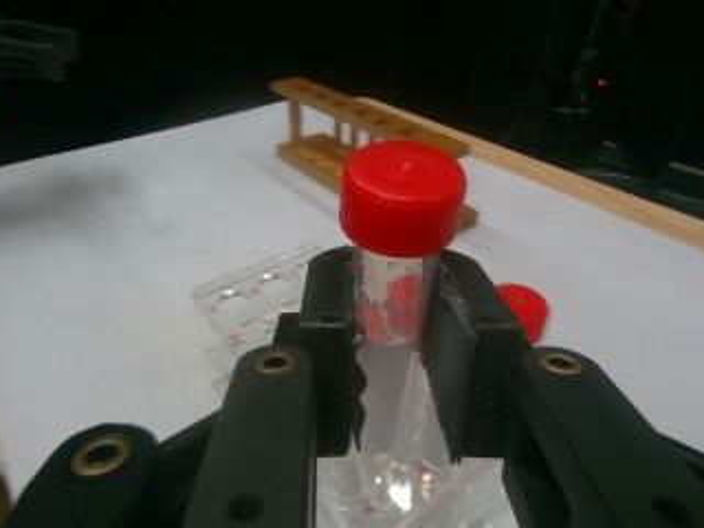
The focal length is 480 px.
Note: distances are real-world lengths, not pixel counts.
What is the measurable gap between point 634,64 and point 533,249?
6.179 ft

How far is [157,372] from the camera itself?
0.960 ft

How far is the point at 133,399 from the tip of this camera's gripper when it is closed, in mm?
224

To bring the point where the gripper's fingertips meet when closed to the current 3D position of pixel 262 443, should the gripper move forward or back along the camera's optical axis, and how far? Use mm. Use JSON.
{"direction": "back", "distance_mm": 58}

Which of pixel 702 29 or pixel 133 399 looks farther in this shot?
pixel 702 29

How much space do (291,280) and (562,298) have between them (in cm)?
21.5

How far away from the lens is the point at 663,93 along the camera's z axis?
159.8 centimetres

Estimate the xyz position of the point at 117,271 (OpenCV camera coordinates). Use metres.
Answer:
(-0.186, 0.006, 0.374)

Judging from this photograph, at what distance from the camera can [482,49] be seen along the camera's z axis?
5.259 ft

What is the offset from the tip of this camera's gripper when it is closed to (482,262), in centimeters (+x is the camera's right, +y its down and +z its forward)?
(10.0, -0.7, 27.9)

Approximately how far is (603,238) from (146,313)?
1.260ft

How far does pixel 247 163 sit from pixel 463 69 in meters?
1.375

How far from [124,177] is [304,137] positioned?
0.205 m

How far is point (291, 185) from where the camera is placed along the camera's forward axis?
496 millimetres

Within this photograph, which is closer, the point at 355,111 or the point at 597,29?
the point at 355,111

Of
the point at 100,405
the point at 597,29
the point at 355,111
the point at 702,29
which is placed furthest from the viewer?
the point at 597,29

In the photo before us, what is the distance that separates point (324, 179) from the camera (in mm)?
493

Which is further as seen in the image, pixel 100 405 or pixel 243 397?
pixel 100 405

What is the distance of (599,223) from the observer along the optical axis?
447 millimetres

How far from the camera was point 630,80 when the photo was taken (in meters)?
1.876

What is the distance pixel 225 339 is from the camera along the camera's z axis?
0.220 metres

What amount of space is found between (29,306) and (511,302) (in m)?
0.339

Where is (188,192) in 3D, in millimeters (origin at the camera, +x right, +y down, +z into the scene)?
(-166, -73, 480)

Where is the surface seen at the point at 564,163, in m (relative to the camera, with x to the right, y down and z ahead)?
(0.854, -0.404, 1.938)

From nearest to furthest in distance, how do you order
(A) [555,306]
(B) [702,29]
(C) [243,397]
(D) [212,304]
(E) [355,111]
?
(C) [243,397]
(D) [212,304]
(A) [555,306]
(E) [355,111]
(B) [702,29]

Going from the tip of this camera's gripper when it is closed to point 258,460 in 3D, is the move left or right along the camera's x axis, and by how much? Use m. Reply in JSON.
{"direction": "left", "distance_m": 0.017}

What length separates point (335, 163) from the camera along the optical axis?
1.668 feet
